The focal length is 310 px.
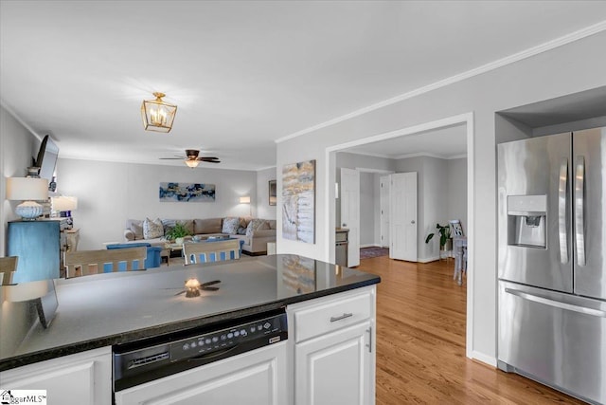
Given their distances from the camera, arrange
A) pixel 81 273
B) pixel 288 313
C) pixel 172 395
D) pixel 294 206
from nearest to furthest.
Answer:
pixel 172 395 < pixel 288 313 < pixel 81 273 < pixel 294 206

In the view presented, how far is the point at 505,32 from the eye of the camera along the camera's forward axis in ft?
6.70

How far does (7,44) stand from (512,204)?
383 cm

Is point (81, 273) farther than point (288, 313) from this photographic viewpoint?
Yes

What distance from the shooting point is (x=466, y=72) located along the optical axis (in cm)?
263

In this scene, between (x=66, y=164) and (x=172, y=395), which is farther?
(x=66, y=164)

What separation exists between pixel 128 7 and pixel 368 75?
6.10 ft

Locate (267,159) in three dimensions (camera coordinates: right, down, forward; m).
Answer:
(-0.92, -1.10, 7.97)

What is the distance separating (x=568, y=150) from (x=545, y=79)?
55 cm

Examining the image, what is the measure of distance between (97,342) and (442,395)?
218 centimetres

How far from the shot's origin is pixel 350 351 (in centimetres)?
149

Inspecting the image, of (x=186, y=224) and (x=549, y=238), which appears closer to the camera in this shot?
(x=549, y=238)

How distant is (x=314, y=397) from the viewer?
1356 mm

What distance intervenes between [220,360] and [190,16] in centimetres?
190

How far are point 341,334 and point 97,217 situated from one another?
26.1 feet

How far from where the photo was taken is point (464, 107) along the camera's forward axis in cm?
268

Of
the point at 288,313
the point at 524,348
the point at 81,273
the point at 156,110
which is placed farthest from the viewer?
the point at 156,110

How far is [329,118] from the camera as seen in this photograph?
161 inches

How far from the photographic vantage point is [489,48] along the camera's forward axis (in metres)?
2.25

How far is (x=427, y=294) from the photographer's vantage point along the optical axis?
4371 mm

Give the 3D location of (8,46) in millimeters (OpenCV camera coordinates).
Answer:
(-2102, -1110, 2199)

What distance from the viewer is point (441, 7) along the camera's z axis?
5.86 ft

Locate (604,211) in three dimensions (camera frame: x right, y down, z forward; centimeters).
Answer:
(186, 6, 190)
